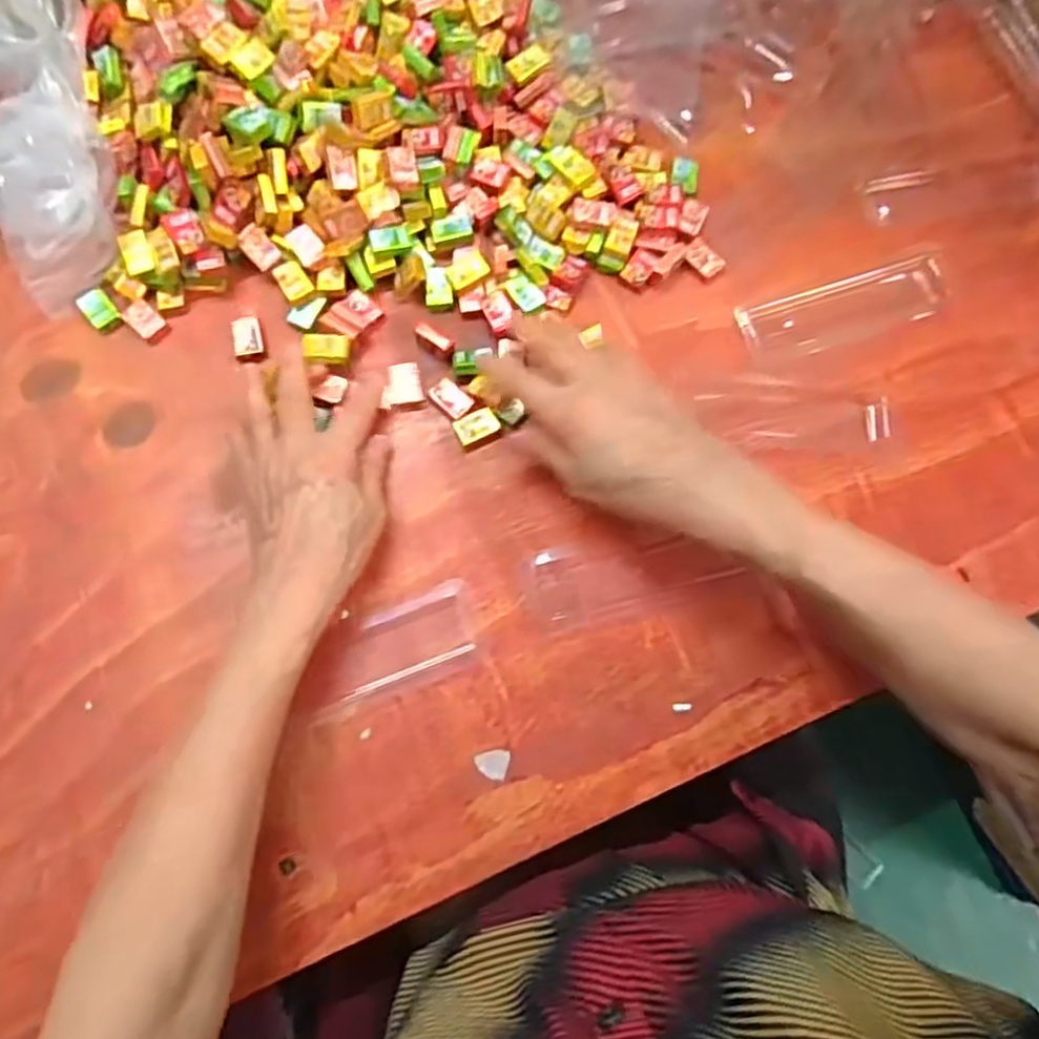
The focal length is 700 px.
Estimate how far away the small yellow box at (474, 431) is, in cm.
42.0
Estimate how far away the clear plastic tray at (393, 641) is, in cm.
39.0
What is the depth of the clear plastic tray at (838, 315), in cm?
43.9
